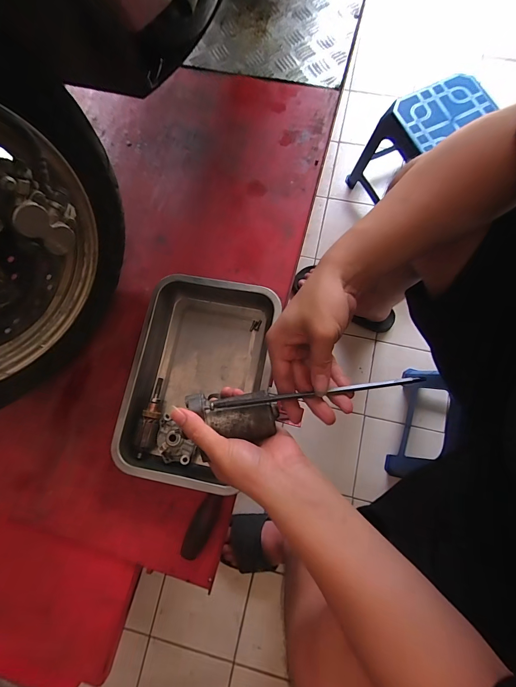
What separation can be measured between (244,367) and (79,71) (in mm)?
452

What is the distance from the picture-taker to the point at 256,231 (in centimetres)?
58.2

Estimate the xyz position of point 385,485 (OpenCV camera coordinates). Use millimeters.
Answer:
(308, 343, 777)

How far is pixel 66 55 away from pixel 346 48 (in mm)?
543

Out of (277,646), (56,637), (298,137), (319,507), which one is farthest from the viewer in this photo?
(277,646)

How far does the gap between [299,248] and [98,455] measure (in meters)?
0.49

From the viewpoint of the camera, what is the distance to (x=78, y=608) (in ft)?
1.54

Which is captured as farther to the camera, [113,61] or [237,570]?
[237,570]

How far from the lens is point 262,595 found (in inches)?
29.29

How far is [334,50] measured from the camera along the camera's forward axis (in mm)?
642

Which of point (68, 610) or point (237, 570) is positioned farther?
point (237, 570)

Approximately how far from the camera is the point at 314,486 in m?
0.30

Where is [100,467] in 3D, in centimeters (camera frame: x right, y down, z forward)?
(-24.9, 19.6, 51.1)

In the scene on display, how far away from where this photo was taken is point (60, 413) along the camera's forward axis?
542 mm

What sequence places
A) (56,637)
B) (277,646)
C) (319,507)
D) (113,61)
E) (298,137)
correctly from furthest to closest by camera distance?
(277,646), (298,137), (56,637), (113,61), (319,507)

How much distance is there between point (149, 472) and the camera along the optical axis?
46.2 centimetres

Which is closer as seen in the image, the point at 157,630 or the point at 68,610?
the point at 68,610

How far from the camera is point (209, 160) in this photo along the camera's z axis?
24.44 inches

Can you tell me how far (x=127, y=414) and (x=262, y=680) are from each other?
2.334ft

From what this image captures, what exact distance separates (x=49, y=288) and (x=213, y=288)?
22.4 cm

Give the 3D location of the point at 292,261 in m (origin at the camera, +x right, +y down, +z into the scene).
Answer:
(0.062, -0.149, 0.584)

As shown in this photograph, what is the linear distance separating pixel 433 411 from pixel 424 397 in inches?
1.58

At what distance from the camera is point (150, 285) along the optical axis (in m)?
0.57
